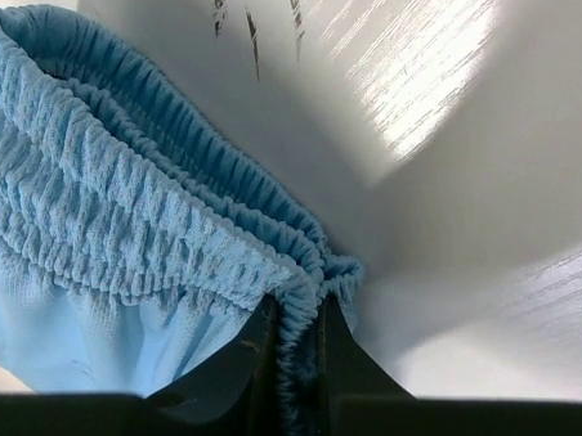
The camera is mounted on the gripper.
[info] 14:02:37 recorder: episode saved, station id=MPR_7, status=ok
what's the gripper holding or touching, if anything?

it's gripping the gathered edge of a light blue piece of fabric.

what depth is the spot at pixel (228,257) at
I need it in inches. Return JSON.

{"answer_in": 5.3}

Which sits in front relative to the camera, the white table @ (544,129) or the spot at pixel (505,254)? Return JSON.

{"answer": "white table @ (544,129)"}

whats closer to the camera the spot @ (56,309) or the spot at pixel (446,22)
Return JSON.

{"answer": "spot at pixel (446,22)"}

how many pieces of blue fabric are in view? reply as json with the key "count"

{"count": 1}

What's the straight distance from the spot @ (56,309) over to the white table @ (544,129)? I need it in inches. Return JSON.

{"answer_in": 6.8}

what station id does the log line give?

MPR_7

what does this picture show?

a close-up of light blue fabric with a gathered, stretchy-looking edge, pinched by a dark gripper over a shiny white surface.

